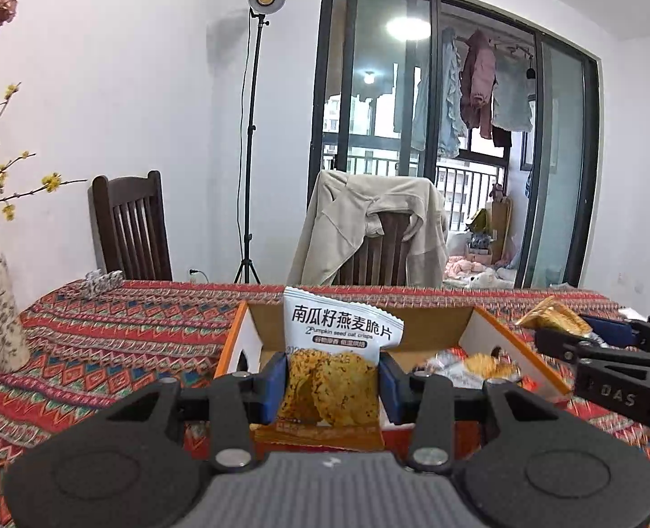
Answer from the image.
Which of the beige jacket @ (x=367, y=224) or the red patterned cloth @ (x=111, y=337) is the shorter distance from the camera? The red patterned cloth
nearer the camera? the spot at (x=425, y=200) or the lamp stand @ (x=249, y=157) The spot at (x=425, y=200)
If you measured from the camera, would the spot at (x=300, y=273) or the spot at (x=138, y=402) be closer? The spot at (x=138, y=402)
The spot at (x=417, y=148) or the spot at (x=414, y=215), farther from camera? The spot at (x=417, y=148)
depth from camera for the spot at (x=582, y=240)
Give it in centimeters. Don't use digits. Two hundred twenty-two centimetres
